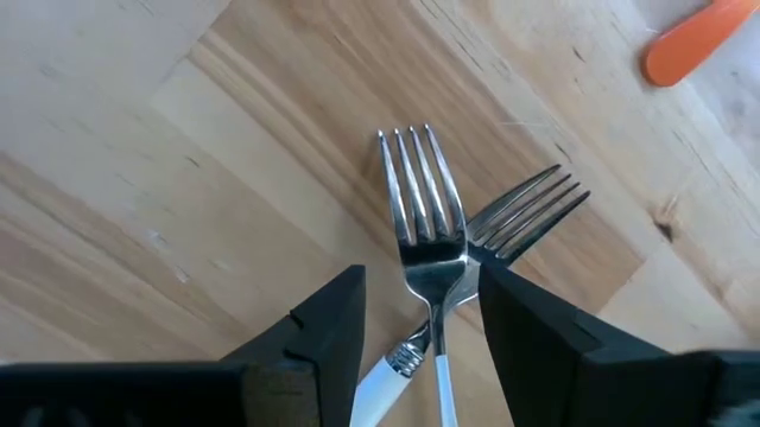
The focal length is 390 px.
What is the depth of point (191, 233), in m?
0.12
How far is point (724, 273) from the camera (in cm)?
15.9
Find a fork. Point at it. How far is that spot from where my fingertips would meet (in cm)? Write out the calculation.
Where the fingertips would meet: at (424, 279), depth ≈ 10.9 cm
Fork: at (434, 253), depth ≈ 12.5 cm
Forward = object depth - fingertip depth = 12.5 - 10.9 = 1.6 cm
Right of the fingertips ≈ 0.5 cm
Down from the fingertips ≈ -0.6 cm
Total distance = √(forward² + right² + down²) = √(1.6² + 0.5² + (-0.6)²) = 1.8 cm
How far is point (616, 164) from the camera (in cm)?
14.2
